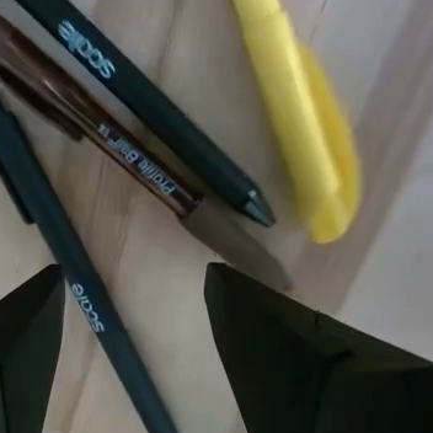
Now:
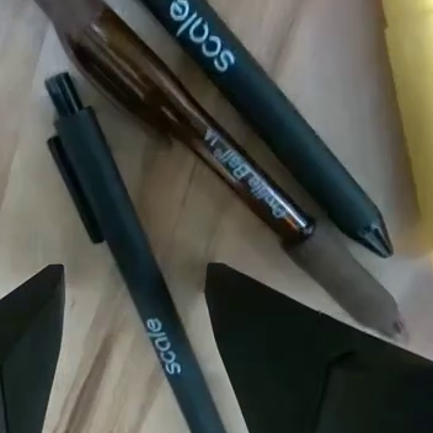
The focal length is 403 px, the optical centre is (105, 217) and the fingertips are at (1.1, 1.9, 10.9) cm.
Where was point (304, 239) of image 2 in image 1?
[191, 210]
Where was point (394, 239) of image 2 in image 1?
[278, 213]
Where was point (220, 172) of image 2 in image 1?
[116, 158]
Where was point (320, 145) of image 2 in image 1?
[197, 131]
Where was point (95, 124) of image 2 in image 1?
[16, 126]
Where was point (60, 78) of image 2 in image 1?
out of view
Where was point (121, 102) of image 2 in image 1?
[34, 106]
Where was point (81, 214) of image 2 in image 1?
[14, 202]
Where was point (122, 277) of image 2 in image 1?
[51, 252]
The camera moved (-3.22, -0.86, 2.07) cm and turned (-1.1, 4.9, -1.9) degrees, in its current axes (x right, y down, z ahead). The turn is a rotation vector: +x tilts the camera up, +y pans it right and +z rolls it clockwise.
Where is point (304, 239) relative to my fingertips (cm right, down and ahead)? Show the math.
Match in image 1: (191, 210)
Lens distortion: small
With the camera's turn undone = (191, 210) rotated by (1.1, -4.9, 1.9) degrees = (156, 205)
Disparity in x = 156 - 304 = -148 px
Pixels from centre = 156 - 105 = 51 px
Depth = (focal length * move right - pixels from centre * move ahead) / disparity = (403 * (-3.22) - 51 * 2.07) / (-148) = (-1297.66 - 105.57) / (-148) = -1403.23 / (-148) = 9.5 cm
Right of the camera = (x - centre x) * depth / focal length = (304 - 105) * 9.5 / 403 = 4.7 cm
Down from the camera = (y - centre y) * depth / focal length = (239 - 217) * 9.5 / 403 = 0.5 cm
Offset = (right, down, depth) - fingertips = (4.7, 0.5, 9.5) - (1.1, 1.9, 10.9) = (3.6, -1.4, -1.4) cm
Between the fingers? maybe
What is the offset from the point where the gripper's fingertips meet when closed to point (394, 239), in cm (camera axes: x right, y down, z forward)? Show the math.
Match in image 1: (278, 213)
Lens distortion: small
With the camera's turn undone = (278, 213) rotated by (1.1, -4.9, 1.9) degrees = (239, 211)
Disparity in x = 239 - 394 = -155 px
Pixels from centre = 239 - 105 = 134 px
Depth = (focal length * move right - pixels from centre * move ahead) / disparity = (403 * (-3.22) - 134 * 2.07) / (-155) = (-1297.66 - 277.38) / (-155) = -1575.04 / (-155) = 10.2 cm
Right of the camera = (x - centre x) * depth / focal length = (394 - 105) * 10.2 / 403 = 7.3 cm
Down from the camera = (y - centre y) * depth / focal length = (239 - 217) * 10.2 / 403 = 0.6 cm
Offset = (right, down, depth) - fingertips = (7.3, 0.6, 10.2) - (1.1, 1.9, 10.9) = (6.2, -1.3, -0.7) cm
Between the fingers? no
